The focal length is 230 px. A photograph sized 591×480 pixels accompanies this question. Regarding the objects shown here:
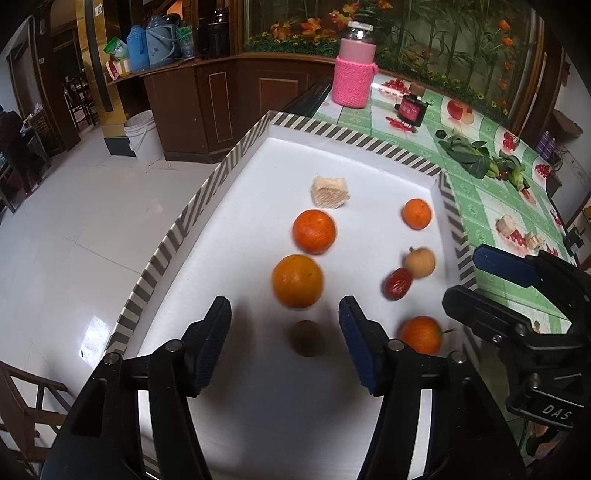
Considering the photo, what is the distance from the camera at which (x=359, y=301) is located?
0.505 ft

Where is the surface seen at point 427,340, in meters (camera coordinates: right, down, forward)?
(0.090, 0.062, 0.112)

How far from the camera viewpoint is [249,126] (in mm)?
1367

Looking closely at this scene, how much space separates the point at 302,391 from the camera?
0.117 meters

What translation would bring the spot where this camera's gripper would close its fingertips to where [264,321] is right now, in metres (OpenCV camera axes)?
(-0.013, 0.016, 0.010)

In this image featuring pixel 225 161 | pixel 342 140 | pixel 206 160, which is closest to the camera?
pixel 225 161

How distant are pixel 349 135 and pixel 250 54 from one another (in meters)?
1.199

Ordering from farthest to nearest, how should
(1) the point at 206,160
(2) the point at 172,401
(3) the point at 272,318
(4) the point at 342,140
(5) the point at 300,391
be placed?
1. (1) the point at 206,160
2. (4) the point at 342,140
3. (3) the point at 272,318
4. (5) the point at 300,391
5. (2) the point at 172,401

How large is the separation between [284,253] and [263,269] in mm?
21

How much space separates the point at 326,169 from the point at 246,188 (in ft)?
0.299

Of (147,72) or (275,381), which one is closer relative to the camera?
(275,381)

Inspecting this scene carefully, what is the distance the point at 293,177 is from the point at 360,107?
12.04 inches

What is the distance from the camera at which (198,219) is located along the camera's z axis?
16.2cm

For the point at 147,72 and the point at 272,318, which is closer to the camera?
the point at 272,318

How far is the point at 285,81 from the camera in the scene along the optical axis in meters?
1.044

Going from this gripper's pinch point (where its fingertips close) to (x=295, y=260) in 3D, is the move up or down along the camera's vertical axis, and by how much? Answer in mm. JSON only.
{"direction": "up", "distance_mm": 24}

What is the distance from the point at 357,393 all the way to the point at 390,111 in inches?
20.52

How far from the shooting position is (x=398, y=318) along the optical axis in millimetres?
147

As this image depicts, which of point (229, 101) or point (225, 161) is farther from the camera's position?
point (229, 101)

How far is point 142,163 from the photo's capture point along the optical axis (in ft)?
4.887

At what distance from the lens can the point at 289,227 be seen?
0.609 ft

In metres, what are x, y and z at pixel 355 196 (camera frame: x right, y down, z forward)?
(0.071, -0.046, 0.216)

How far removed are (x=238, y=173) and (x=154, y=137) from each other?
1643 mm

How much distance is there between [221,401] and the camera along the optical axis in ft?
0.358

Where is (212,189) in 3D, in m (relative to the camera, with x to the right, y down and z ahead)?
(-0.056, -0.041, 0.168)

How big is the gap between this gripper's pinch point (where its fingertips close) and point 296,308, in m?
0.022

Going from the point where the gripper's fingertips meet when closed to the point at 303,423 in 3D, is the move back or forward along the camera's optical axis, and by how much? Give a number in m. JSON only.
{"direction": "back", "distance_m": 0.026}
